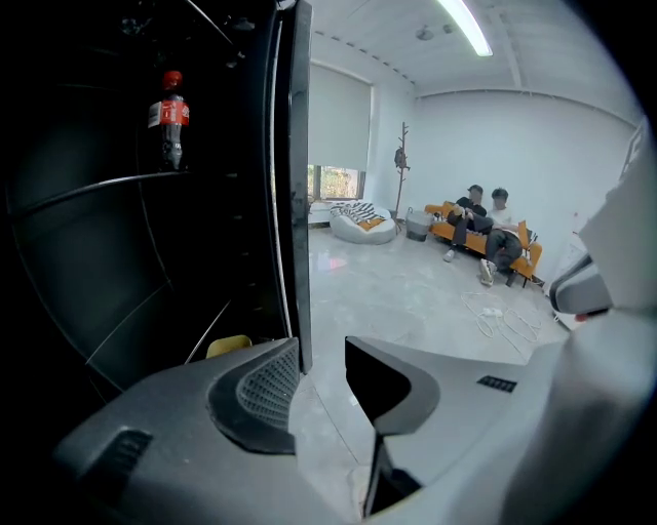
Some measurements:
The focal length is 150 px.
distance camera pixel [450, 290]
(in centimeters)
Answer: about 105.2 centimeters
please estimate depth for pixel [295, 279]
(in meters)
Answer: about 0.302 meters
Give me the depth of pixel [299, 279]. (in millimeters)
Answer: about 312 millimeters
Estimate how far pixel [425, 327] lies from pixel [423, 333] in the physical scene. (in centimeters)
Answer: about 5.1 centimeters
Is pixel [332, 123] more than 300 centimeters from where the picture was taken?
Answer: no
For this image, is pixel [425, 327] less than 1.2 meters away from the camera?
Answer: yes
